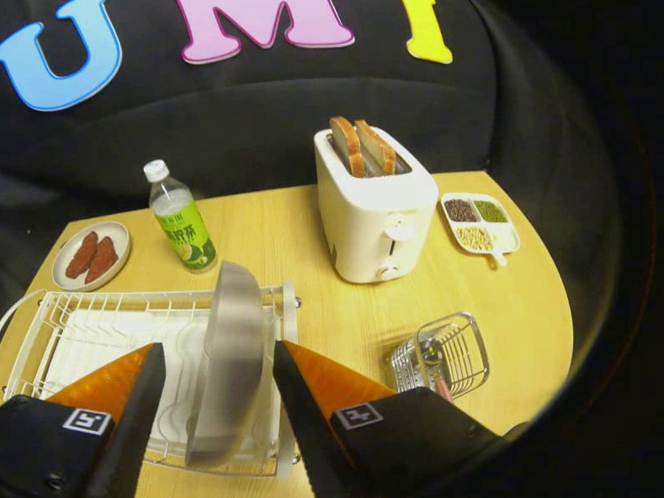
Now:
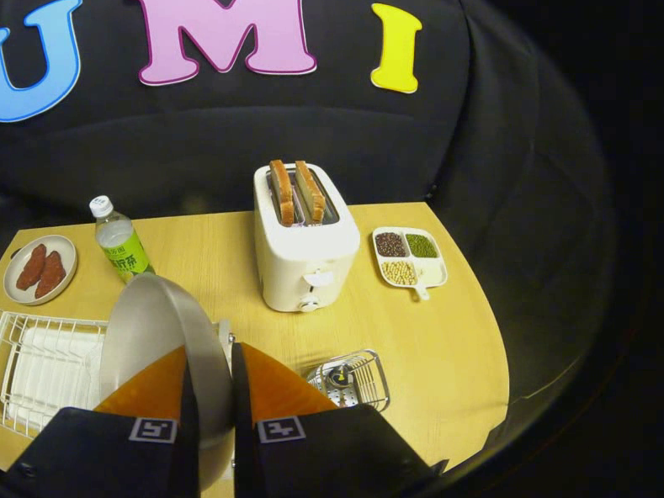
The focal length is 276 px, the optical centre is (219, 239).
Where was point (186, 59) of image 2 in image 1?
[227, 36]
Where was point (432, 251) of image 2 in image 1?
[502, 217]
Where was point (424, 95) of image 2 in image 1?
[460, 65]
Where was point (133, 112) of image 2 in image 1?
[180, 91]
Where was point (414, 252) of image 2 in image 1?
[484, 218]
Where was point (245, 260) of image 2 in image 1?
[312, 234]
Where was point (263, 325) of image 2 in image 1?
[337, 300]
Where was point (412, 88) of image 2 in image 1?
[448, 58]
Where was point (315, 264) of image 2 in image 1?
[395, 216]
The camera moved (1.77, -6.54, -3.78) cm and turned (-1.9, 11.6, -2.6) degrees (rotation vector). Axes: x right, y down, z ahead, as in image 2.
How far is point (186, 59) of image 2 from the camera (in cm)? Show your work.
Same point in image 1: (227, 36)
Lens distortion: too large to triangulate
Depth ≈ 37.4 cm
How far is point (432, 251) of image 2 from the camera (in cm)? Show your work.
Same point in image 1: (502, 217)
Lens distortion: too large to triangulate
Depth ≈ 44.5 cm
